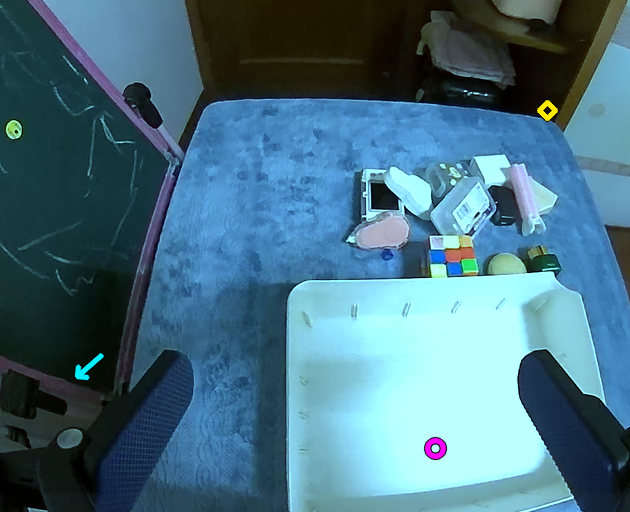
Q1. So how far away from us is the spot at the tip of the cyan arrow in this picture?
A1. 47.7 centimetres.

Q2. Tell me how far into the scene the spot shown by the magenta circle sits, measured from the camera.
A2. 36.4 centimetres.

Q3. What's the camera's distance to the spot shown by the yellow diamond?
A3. 88.1 centimetres.

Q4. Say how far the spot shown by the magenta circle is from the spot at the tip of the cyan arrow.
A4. 49.0 centimetres.

